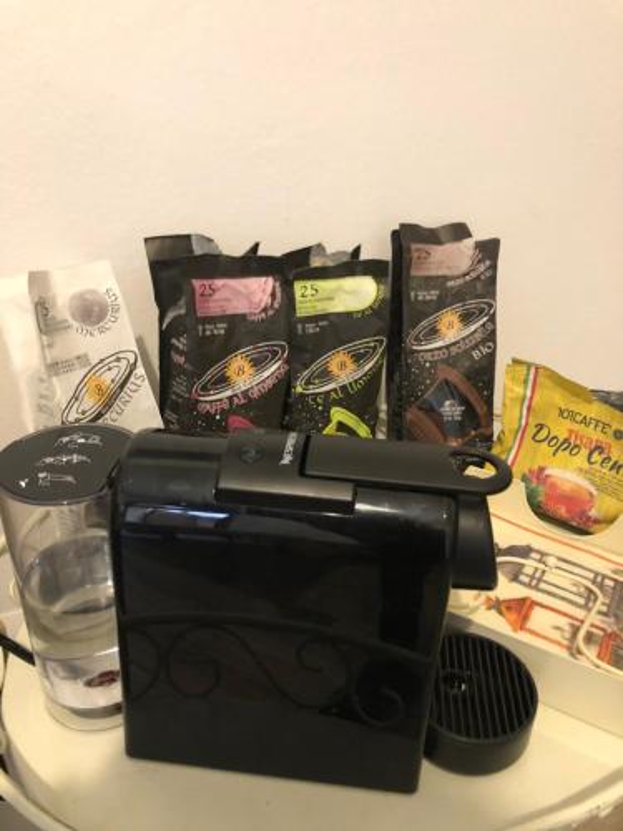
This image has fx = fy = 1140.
| measured depth of the black coffee machine at (x=293, y=597) | 66.2 centimetres |
